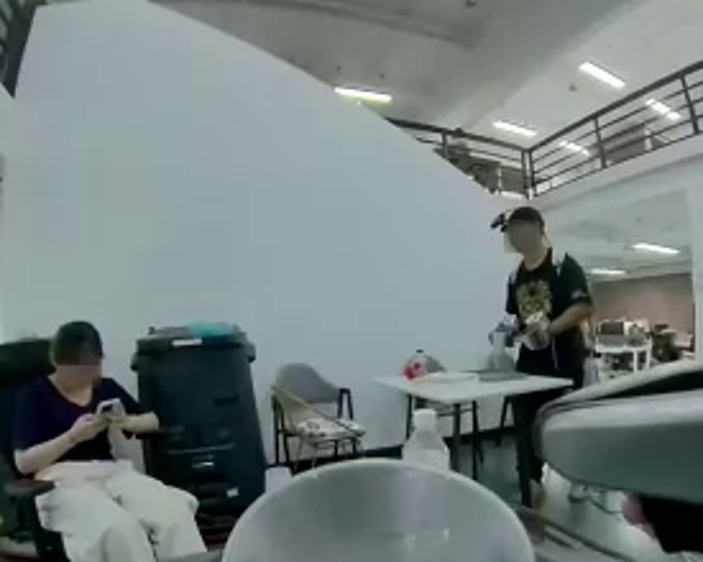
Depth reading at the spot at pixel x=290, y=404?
1.84 m.
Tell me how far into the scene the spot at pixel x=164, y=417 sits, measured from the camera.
1.60 m.
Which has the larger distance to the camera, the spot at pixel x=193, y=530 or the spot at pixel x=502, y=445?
The spot at pixel x=502, y=445.
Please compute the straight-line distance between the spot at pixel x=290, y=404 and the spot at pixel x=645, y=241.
6.48 m.
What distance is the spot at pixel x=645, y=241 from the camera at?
5.54 m.
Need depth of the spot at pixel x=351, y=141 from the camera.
2.98 m.
